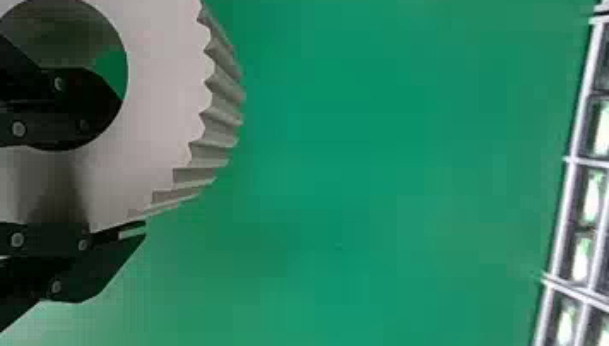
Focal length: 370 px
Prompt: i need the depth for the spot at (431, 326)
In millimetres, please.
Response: 436 millimetres

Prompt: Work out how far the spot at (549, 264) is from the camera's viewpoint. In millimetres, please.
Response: 493 millimetres

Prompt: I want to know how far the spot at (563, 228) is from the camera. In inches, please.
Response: 18.7 inches

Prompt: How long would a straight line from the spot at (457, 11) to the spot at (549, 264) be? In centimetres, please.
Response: 36.1 centimetres

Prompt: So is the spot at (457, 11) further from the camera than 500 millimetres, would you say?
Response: no

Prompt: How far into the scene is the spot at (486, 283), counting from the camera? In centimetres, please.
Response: 45.8 centimetres

